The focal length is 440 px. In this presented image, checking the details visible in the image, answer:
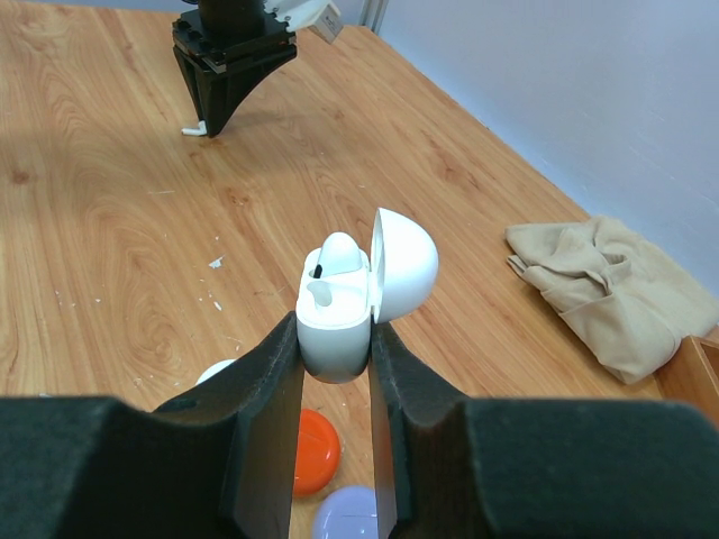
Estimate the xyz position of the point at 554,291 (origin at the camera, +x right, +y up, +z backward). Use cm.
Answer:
(17.7, -2.2, -38.9)

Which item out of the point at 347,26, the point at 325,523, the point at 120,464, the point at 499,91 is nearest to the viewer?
the point at 120,464

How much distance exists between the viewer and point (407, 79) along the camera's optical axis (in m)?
0.714

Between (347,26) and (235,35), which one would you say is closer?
(235,35)

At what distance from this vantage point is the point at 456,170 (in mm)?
556

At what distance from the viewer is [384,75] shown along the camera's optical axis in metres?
0.697

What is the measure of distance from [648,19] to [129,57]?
61.1 centimetres

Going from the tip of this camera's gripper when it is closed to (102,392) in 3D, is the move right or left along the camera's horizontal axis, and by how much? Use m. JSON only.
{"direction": "left", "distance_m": 0.144}

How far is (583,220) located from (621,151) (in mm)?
100

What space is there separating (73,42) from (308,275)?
557mm

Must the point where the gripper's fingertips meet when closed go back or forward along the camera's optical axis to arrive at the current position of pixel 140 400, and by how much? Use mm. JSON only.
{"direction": "forward", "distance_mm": 111}

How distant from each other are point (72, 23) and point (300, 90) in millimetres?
288

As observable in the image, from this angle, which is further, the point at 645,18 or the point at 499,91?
the point at 499,91

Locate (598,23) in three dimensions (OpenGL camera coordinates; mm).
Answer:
(303, 305, -541)

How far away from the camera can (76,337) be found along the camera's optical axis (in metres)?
0.275

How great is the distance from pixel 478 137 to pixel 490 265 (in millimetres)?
275

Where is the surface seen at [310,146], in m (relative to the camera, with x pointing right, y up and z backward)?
(-0.052, 0.137, -0.498)

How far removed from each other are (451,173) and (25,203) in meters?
0.436

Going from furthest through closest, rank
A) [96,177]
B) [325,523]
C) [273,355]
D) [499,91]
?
[499,91], [96,177], [325,523], [273,355]

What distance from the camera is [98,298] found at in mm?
297

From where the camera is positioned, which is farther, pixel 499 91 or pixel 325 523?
pixel 499 91

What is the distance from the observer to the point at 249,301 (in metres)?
0.331

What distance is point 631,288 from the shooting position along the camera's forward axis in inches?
16.18

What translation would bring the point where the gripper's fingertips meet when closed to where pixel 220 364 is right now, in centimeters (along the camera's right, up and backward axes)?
(-7.7, -4.1, -12.1)

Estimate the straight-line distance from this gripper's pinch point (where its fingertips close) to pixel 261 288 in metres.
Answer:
0.205

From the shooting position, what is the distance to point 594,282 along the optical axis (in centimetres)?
38.6

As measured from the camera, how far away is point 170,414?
0.212 ft
